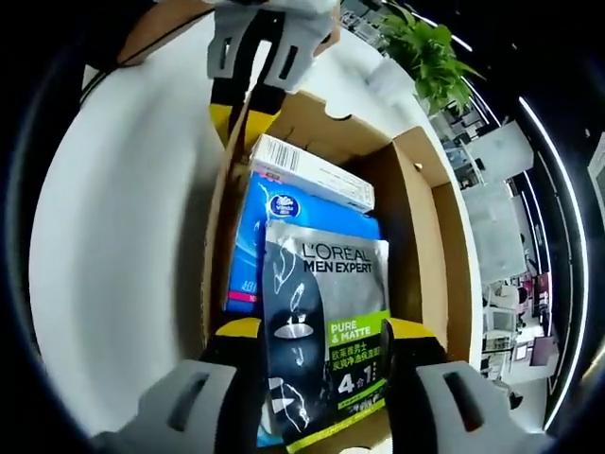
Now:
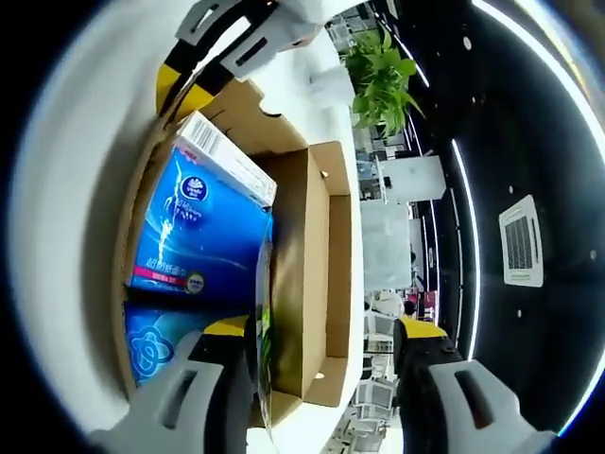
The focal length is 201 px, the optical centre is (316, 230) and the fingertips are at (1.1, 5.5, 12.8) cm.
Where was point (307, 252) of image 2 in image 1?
[420, 253]
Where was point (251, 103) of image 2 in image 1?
[316, 112]
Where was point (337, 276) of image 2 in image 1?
[455, 276]
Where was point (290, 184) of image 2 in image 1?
[386, 184]
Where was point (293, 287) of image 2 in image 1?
[410, 292]
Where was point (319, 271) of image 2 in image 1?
[435, 272]
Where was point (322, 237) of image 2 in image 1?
[434, 235]
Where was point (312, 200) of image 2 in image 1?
[413, 196]
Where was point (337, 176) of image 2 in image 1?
[432, 164]
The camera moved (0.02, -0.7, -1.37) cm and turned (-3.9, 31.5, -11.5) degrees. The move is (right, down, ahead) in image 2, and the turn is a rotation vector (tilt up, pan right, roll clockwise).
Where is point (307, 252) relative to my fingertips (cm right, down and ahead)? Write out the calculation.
In image 1: (420, 253)
Lens distortion: too large to triangulate
Estimated depth ≈ 20.6 cm
Right of the camera = (x − centre x) × depth / focal length = (307 − 316) × 20.6 / 201 = -0.9 cm
Down from the camera = (y − centre y) × depth / focal length = (252 − 230) × 20.6 / 201 = 2.3 cm
Offset = (right, down, depth) − fingertips = (-0.9, 2.3, 20.6) − (1.1, 5.5, 12.8) = (-2.0, -3.2, 7.8) cm
Would the fingertips close on that exact spot? no
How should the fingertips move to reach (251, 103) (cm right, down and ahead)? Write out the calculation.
In image 1: (316, 112)
Lens distortion: too large to triangulate
Estimated depth ≈ 15.0 cm
Right of the camera ≈ -5.9 cm
Down from the camera ≈ -11.7 cm
Offset = (right, down, depth) − fingertips = (-5.9, -11.7, 15.0) − (1.1, 5.5, 12.8) = (-7.0, -17.2, 2.2) cm
Would the fingertips close on that exact spot? no
